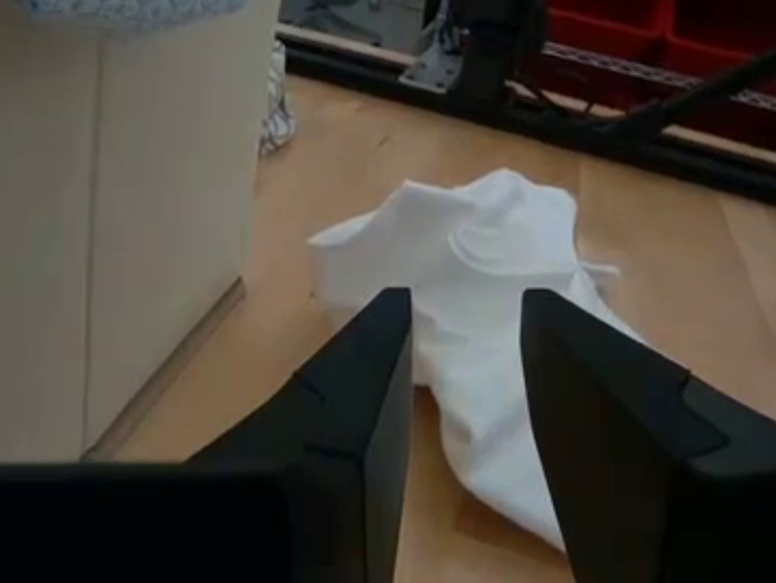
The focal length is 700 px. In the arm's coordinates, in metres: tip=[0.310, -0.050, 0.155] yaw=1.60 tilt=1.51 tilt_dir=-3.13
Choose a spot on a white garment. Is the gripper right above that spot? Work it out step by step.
White garment: pixel (468, 249)
Spot straight below the gripper: below the image
Offset right in the image ~ 0.032 m
Offset up in the image ~ 0.177 m
Image right, in the arm's axes = (cos(yaw), sin(yaw)) = (cos(1.60), sin(1.60)) = (-0.029, 1.000)
Image up, in the arm's axes = (-sin(yaw), cos(yaw)) = (-1.000, -0.029)
Move = offset right * image right + offset up * image up = 0.032 * (-0.029, 1.000) + 0.177 * (-1.000, -0.029) = (-0.178, 0.027) m
Goal = tip + move = (0.310, -0.050) + (-0.178, 0.027) = (0.132, -0.023) m
Length of the move = sqrt((-0.178)**2 + 0.027**2) = 0.180 m
Lined up (within 0.02 m)? 0.180 >= 0.02, so no
